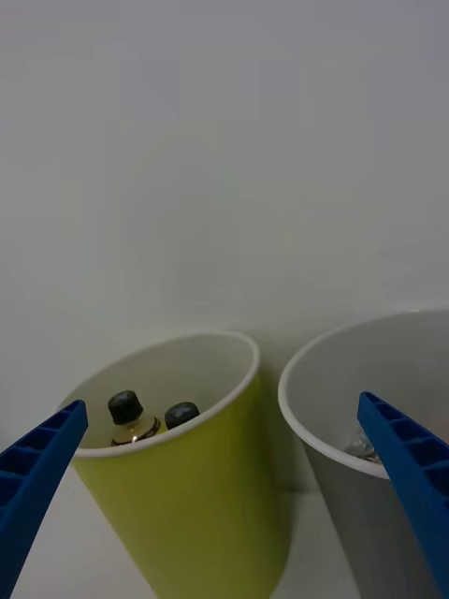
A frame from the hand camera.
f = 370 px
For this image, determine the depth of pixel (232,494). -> ~301 mm
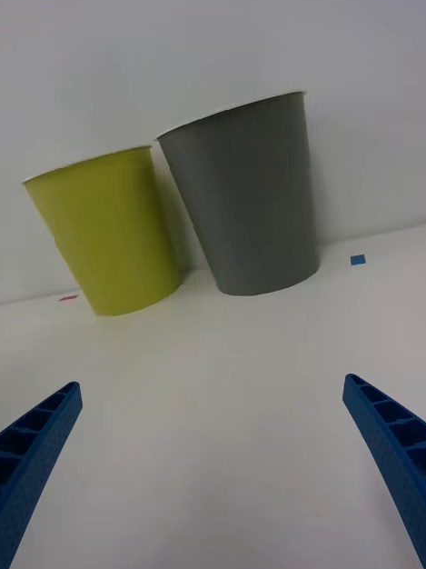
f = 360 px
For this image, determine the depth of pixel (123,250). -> ~524 mm
